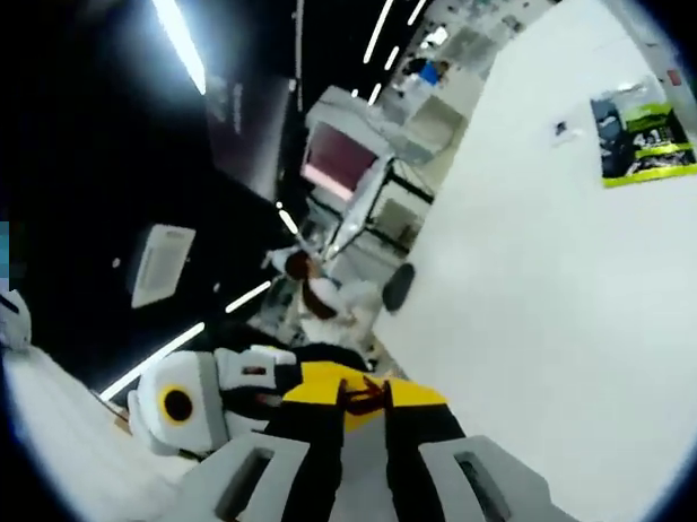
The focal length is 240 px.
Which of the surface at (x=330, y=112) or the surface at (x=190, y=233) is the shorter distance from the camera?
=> surface at (x=190, y=233)
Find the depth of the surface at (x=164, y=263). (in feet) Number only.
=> 6.8
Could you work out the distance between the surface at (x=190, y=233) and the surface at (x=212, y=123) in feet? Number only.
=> 7.2
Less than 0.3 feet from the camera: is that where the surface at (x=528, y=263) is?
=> No.
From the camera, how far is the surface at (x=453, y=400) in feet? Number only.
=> 0.6
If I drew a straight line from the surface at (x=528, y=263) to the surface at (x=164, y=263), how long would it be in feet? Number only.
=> 9.6
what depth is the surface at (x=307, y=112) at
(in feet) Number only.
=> 12.7
